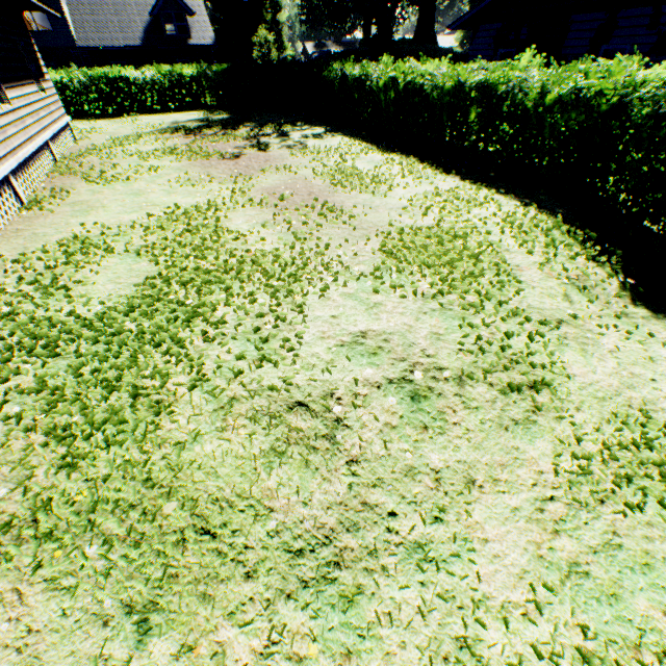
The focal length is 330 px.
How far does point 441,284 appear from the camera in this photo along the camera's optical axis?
4914mm

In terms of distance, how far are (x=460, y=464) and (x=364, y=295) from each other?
247 cm

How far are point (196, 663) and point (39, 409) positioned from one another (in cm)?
275

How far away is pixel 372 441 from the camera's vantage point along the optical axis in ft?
11.1

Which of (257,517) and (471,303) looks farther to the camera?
(471,303)

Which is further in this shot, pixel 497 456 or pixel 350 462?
pixel 497 456

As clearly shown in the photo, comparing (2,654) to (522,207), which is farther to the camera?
(522,207)

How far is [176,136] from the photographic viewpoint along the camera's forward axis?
1473 cm

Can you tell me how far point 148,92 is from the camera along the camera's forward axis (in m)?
21.8

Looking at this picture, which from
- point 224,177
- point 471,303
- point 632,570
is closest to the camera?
point 632,570

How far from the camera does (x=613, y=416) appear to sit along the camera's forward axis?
156 inches

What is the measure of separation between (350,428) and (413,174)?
27.0 ft

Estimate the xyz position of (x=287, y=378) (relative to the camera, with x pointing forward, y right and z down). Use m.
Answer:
(3.49, -0.47, 0.47)

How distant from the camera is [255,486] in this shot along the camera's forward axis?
3059 millimetres

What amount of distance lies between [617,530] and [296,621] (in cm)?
302

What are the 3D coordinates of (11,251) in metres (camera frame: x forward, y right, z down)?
(6.38, -6.15, -1.56)

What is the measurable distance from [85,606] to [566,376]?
536 cm

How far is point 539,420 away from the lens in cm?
386

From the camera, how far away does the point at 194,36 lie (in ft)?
92.9

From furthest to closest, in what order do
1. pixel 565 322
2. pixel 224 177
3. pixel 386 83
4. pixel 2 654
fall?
pixel 386 83, pixel 224 177, pixel 565 322, pixel 2 654

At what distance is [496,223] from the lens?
6.45 m

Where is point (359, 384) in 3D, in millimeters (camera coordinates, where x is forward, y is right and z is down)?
(3664, 292, 567)

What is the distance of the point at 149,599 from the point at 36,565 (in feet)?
2.88
